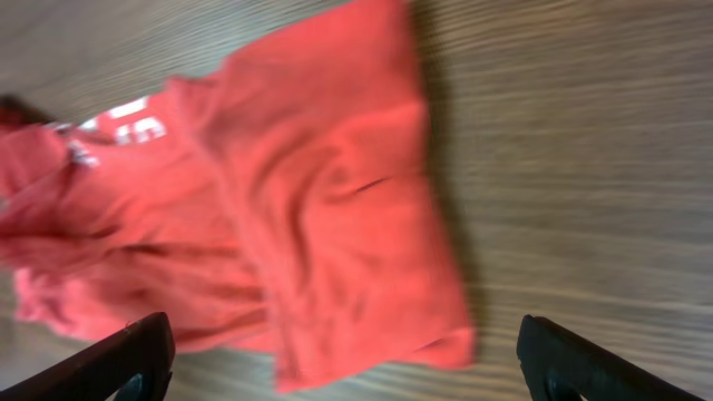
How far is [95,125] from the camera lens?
0.309 meters

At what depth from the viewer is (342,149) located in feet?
0.651

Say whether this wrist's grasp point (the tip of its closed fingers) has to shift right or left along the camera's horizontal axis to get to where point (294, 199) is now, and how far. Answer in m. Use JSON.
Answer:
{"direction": "left", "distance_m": 0.034}

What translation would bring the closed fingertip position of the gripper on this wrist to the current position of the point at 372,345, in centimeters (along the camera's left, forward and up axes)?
(-1.2, 11.2, -4.9)

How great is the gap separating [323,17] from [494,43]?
3.35 inches

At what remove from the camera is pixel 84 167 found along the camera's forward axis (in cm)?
32.1

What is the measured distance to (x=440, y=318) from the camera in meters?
0.189

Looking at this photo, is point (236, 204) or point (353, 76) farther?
point (236, 204)

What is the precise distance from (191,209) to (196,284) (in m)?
0.064

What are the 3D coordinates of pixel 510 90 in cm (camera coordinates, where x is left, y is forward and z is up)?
(-7.4, 16.8, 5.1)

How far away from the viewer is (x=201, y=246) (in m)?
0.285

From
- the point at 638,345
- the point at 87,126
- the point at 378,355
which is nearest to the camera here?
the point at 638,345

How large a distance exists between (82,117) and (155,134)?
0.113 m

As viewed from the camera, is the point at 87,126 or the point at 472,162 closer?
the point at 472,162

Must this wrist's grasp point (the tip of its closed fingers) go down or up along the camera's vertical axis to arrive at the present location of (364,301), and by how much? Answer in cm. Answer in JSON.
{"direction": "down", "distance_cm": 2.2}

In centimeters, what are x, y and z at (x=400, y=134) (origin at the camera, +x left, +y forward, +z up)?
(-2.4, 18.5, 3.4)

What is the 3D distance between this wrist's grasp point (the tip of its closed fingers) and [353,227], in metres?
0.107

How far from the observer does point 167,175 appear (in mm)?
281

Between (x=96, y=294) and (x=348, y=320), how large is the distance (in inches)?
11.12

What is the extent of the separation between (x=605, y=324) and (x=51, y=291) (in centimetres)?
50.0

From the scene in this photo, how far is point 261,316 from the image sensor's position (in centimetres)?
26.4

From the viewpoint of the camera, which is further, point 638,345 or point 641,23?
point 638,345

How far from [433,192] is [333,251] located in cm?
6.5

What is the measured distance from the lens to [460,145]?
0.600ft

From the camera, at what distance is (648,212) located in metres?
0.153

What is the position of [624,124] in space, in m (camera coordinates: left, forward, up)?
(-0.115, 0.151, 0.032)

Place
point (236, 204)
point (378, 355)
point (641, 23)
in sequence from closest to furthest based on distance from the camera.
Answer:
point (641, 23) → point (378, 355) → point (236, 204)
